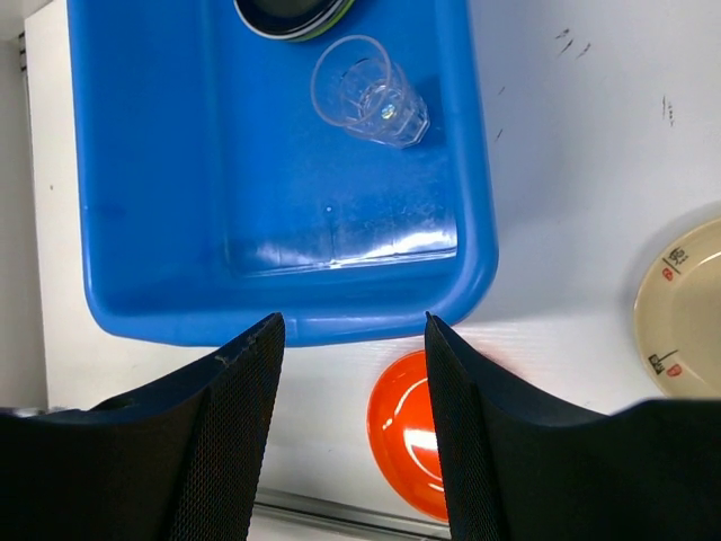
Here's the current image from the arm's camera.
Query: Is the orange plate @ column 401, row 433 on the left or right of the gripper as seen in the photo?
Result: right
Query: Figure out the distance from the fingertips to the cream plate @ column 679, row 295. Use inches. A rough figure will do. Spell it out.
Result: eleven inches
